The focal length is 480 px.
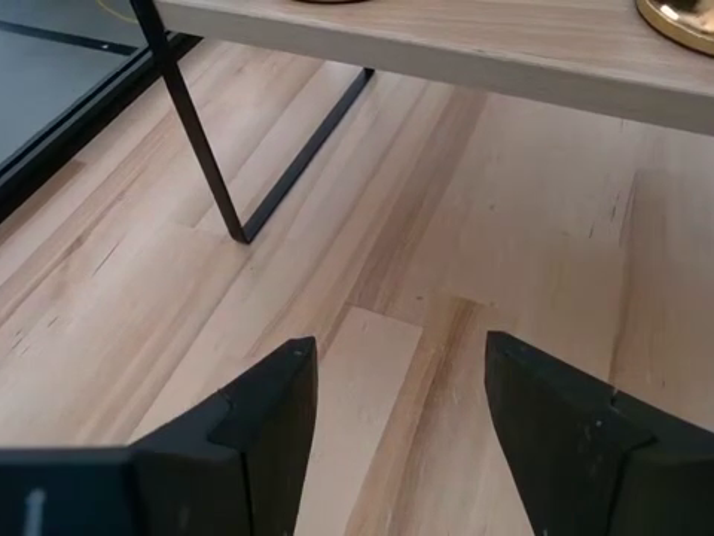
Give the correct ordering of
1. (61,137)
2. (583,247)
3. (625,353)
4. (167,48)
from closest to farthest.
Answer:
(167,48)
(625,353)
(583,247)
(61,137)

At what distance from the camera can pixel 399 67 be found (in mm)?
159

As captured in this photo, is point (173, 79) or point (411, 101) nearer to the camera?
point (173, 79)

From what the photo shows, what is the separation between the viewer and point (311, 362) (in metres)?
0.092

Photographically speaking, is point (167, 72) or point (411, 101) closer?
point (167, 72)

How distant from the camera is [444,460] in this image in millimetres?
214

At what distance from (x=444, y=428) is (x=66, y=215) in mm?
280

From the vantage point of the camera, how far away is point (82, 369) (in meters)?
0.254

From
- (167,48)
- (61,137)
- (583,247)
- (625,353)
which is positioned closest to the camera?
(167,48)

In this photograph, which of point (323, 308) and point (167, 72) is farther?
point (323, 308)

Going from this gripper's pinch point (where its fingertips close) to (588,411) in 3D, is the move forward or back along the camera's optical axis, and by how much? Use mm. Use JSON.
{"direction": "back", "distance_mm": 41}

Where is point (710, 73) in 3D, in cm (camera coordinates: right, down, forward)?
(9.8, -5.4, 13.1)

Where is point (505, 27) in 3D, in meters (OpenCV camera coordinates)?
(0.047, -0.076, 0.152)

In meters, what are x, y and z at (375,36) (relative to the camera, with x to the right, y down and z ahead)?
(0.006, -0.075, 0.156)

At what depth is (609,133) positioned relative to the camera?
13.22 inches

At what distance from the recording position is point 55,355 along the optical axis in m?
0.261

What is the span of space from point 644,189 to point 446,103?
0.497ft

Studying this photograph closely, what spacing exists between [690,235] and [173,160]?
13.46 inches

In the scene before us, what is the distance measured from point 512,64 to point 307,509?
0.621 feet

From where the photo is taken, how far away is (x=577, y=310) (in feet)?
0.837

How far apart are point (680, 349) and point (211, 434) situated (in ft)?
0.831

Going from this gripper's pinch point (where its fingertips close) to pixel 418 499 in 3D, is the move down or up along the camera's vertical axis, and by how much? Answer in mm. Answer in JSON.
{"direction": "down", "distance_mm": 80}

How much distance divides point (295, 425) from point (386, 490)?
0.483ft

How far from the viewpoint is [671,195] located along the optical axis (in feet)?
0.976

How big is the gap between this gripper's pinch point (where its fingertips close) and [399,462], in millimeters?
126

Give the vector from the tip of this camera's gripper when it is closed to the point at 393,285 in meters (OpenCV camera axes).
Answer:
(0.010, -0.010, 0.163)

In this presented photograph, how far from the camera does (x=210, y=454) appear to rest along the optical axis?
0.185ft
